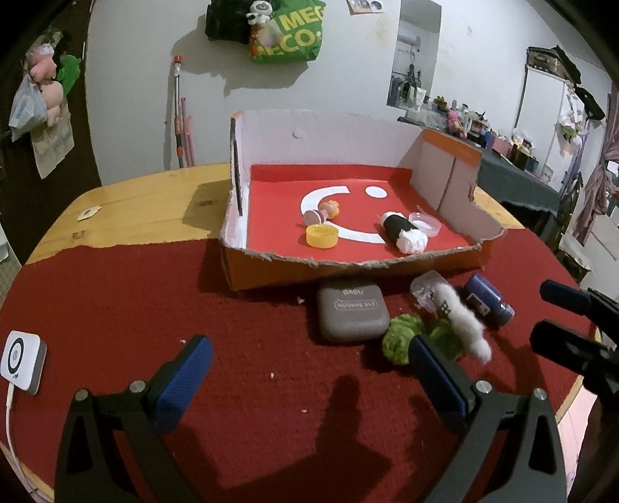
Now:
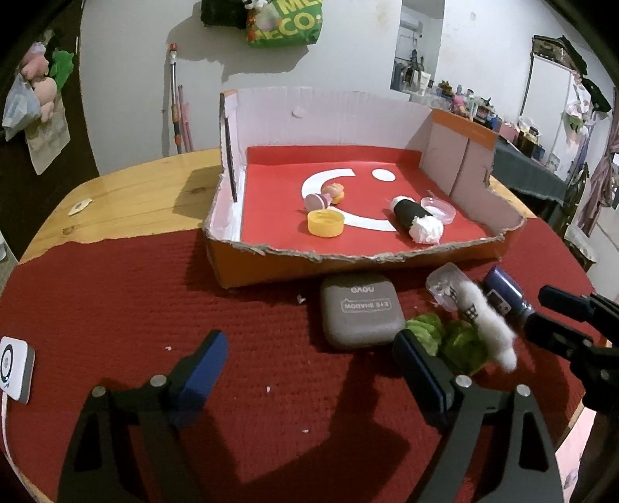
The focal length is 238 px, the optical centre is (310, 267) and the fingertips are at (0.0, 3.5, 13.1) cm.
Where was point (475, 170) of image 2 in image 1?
[460, 186]
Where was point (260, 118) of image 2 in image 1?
[264, 138]
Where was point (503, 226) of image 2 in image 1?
[482, 237]
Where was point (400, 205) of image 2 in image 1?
[389, 219]
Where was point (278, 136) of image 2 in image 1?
[280, 155]
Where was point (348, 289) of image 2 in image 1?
[340, 291]
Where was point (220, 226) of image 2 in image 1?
[231, 237]
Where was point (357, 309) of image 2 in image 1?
[348, 308]
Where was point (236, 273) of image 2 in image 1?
[246, 277]
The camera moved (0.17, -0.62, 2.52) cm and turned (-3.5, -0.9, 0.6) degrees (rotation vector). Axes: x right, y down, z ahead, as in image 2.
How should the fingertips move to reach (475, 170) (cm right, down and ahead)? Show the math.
Match in image 1: (460, 186)
Lens distortion: too large to triangulate
Depth ≈ 21.9 cm
Right of the camera ≈ 19.9 cm
Down from the camera ≈ -11.7 cm
Offset = (right, down, depth) - fingertips = (19.9, -11.7, 21.9) - (0.0, 3.5, 13.1) = (19.9, -15.2, 8.8) cm
Would the fingertips close on that exact spot? no
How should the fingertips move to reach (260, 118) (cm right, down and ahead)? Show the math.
Match in image 1: (264, 138)
Lens distortion: too large to triangulate
Depth ≈ 24.5 cm
Right of the camera ≈ -6.1 cm
Down from the camera ≈ -18.2 cm
Offset = (right, down, depth) - fingertips = (-6.1, -18.2, 24.5) - (0.0, 3.5, 13.1) = (-6.1, -21.7, 11.4) cm
Would the fingertips close on that exact spot? no
